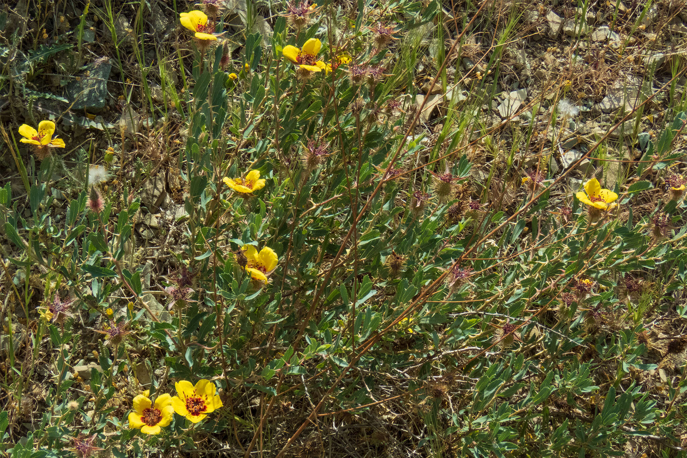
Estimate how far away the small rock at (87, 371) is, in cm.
288.3
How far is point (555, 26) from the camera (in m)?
4.543
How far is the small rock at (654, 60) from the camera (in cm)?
444.5
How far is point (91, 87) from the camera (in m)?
3.508
